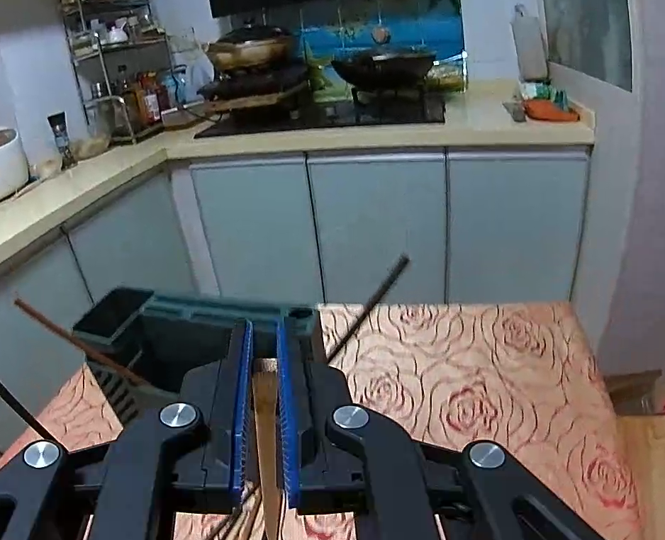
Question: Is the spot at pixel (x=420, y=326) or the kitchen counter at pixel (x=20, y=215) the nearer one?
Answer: spot at pixel (x=420, y=326)

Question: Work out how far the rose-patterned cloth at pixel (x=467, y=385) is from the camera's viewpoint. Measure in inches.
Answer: 17.9

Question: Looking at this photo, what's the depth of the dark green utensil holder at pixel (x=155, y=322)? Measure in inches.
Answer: 13.6

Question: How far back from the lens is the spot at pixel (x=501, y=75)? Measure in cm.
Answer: 137.4

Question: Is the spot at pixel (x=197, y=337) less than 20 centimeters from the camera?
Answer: no

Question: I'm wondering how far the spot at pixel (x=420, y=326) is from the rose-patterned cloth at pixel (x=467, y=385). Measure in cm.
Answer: 11.8

